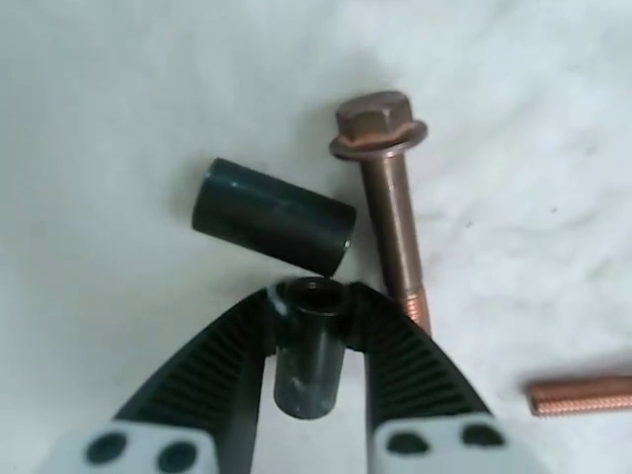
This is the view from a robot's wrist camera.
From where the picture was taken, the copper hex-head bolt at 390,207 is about 0.108 m away.
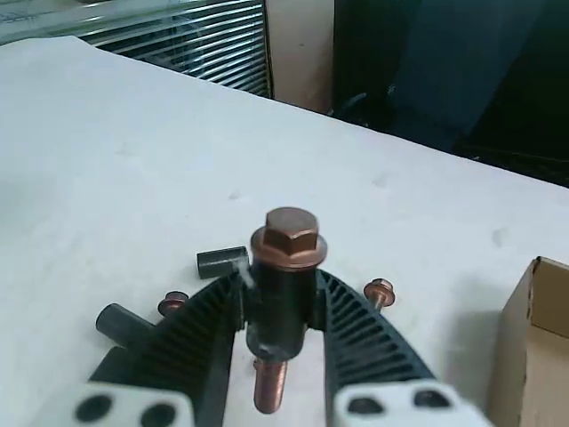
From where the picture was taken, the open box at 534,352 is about 0.248 m away.
